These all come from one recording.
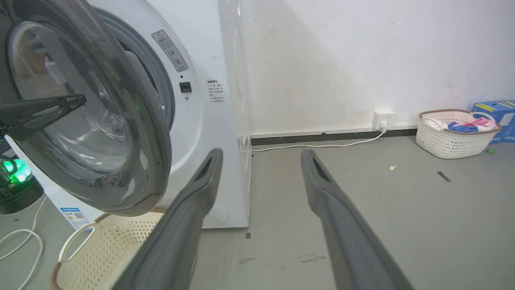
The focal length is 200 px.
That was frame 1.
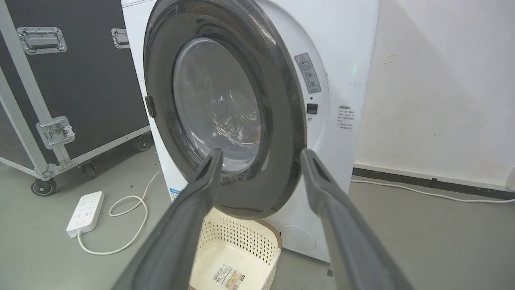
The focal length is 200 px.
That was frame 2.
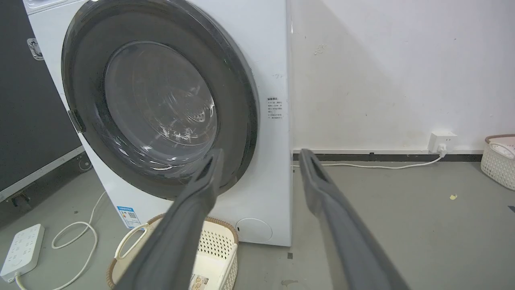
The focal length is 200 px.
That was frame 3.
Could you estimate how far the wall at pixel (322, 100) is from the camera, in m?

Around 0.922 m.

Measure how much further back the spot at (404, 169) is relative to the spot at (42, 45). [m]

Something like 0.479 m.

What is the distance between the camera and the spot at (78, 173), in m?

Roughly 1.219 m.

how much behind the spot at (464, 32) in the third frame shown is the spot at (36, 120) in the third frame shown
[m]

Approximately 0.204 m.

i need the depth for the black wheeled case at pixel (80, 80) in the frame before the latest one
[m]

The black wheeled case at pixel (80, 80) in the frame before the latest one sits about 0.928 m away.

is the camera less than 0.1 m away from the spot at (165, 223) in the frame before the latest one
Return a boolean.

True

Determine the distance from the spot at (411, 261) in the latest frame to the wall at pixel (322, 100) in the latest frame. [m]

It's about 0.675 m.

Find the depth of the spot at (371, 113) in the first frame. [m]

That's 1.021 m.

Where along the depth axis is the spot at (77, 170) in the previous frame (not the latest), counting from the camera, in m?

I'd say 1.191 m.

